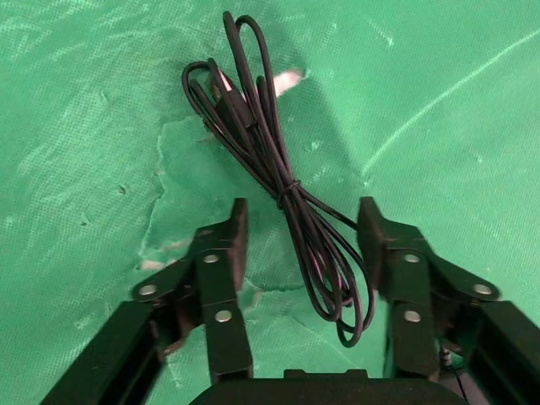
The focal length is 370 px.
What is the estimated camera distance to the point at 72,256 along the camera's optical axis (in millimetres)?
148

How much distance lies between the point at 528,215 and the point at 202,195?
16.2 cm

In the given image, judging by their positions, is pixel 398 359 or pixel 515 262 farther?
pixel 515 262

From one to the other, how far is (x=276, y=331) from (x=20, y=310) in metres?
0.102

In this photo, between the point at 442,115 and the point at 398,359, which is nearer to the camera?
the point at 398,359

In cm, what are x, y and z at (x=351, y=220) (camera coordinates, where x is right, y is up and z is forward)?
(3.7, -0.8, 16.5)

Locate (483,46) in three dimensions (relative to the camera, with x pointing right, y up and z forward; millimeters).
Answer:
(106, 78, 179)

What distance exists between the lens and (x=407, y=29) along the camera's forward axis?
0.173 m

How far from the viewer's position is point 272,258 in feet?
0.528

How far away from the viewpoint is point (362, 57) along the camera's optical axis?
6.64 inches

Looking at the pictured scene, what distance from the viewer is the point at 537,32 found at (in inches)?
7.26

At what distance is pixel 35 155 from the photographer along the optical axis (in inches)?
5.75

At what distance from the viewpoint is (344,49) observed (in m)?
0.167

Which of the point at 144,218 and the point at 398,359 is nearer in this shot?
the point at 398,359

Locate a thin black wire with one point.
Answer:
(285,195)

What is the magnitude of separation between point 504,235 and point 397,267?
102 mm

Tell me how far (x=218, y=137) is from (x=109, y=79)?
0.164 ft

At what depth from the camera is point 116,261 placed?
151 millimetres
